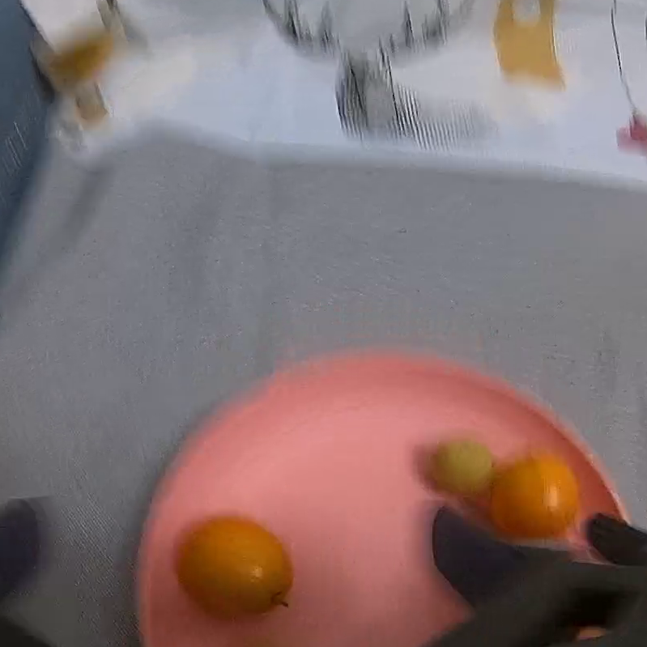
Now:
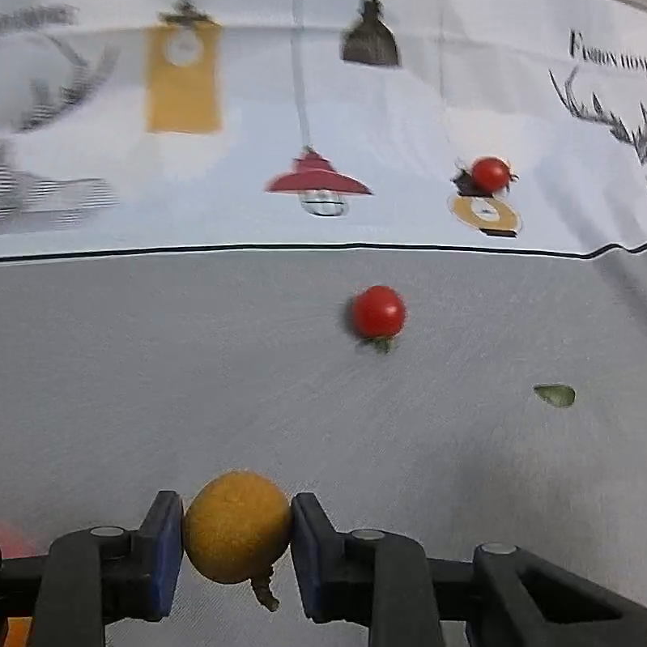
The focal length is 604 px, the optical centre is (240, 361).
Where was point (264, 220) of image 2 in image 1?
[616, 165]
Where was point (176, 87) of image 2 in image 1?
[522, 41]
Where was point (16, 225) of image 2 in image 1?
[404, 135]
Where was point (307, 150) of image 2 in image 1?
[636, 111]
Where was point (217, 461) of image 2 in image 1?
[646, 356]
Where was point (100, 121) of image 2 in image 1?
[458, 56]
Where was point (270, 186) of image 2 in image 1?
[617, 137]
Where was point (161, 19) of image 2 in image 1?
out of view
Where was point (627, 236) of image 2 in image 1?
out of view
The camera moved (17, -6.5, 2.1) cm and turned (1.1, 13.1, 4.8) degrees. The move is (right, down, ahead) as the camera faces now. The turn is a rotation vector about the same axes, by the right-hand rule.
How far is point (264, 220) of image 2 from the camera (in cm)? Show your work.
Match in image 1: (616, 165)
Lens distortion: too large to triangulate
Estimated depth ≈ 41.6 cm
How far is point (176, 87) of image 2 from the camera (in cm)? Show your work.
Match in image 1: (522, 41)
Lens distortion: too large to triangulate
Estimated depth ≈ 46.0 cm
